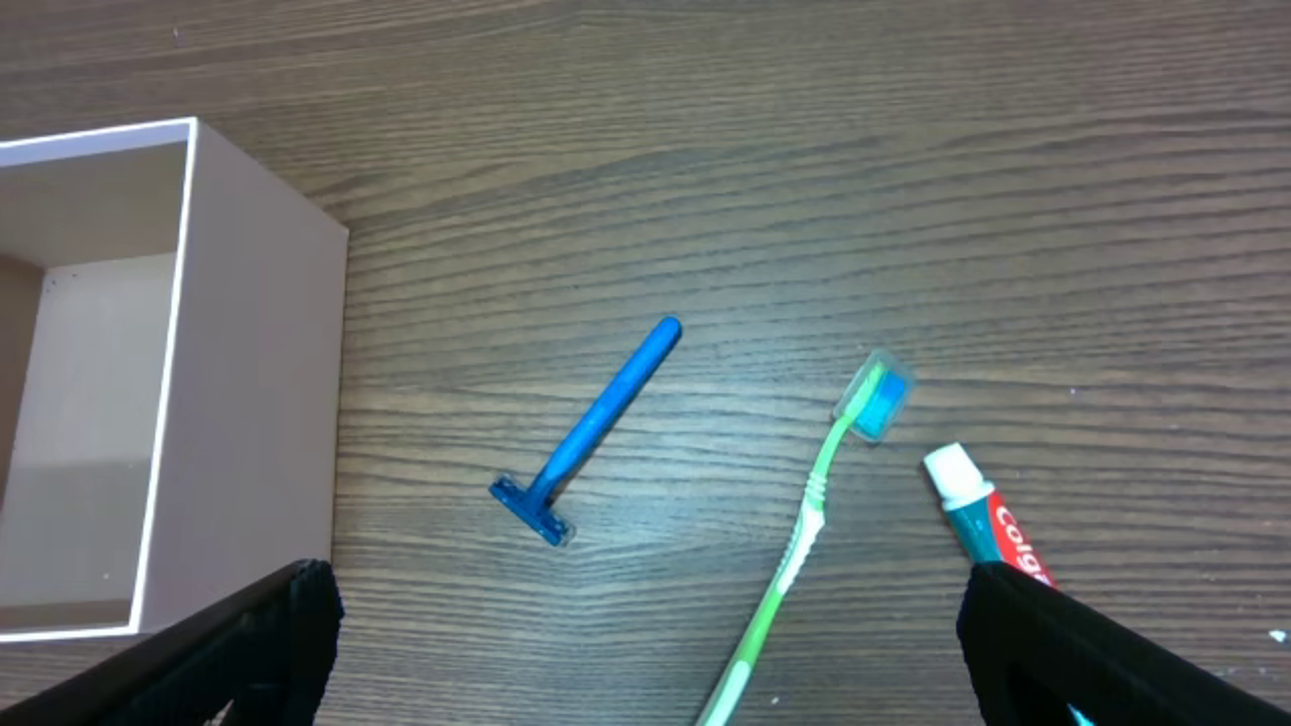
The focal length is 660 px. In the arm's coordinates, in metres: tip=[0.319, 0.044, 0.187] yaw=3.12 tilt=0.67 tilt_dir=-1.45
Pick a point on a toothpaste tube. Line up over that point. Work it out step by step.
Toothpaste tube: at (983, 523)
Spot straight below the gripper: (691, 545)
Gap right in the image ~ 0.115 m
Gap up in the image ~ 0.010 m
Image right, in the arm's axes = (cos(yaw), sin(yaw)) = (cos(3.12), sin(3.12)) = (-1.000, 0.022)
Image up, in the arm's axes = (-sin(yaw), cos(yaw)) = (-0.022, -1.000)
Move = gap right * image right + gap up * image up = 0.115 * (-1.000, 0.022) + 0.010 * (-0.022, -1.000) = (-0.115, -0.007) m
Target = tip + move = (0.319, 0.044) + (-0.115, -0.007) = (0.204, 0.037) m
Length of the move = sqrt((-0.115)**2 + (-0.007)**2) = 0.115 m
Lined up to begin with (within 0.02 m)? 0.115 >= 0.02, so no
